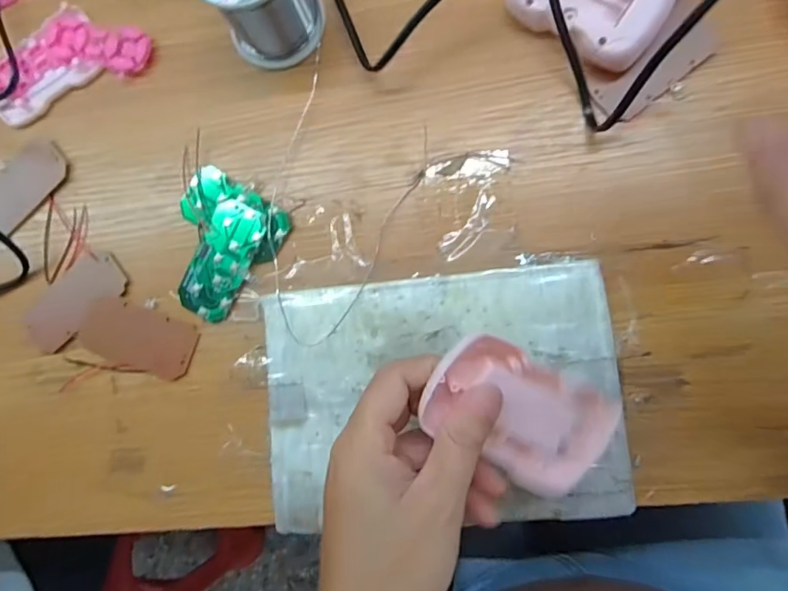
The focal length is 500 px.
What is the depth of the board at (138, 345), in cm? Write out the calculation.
Edges: (83, 321), (192, 356)
True size ≈ 7.3 cm
Size in pixels = √((192 - 83)² + (356 - 321)²) = 114 px
Distance from the camera = focal length · true size / size in pixels = 500 · 7.3 / 114 = 32.0 cm
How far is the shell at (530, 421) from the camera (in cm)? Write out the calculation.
Edges: (431, 372), (596, 462)
True size ≈ 8.7 cm
Size in pixels = √((596 - 431)² + (462 - 372)²) = 188 px
Distance from the camera = focal length · true size / size in pixels = 500 · 8.7 / 188 = 23.1 cm
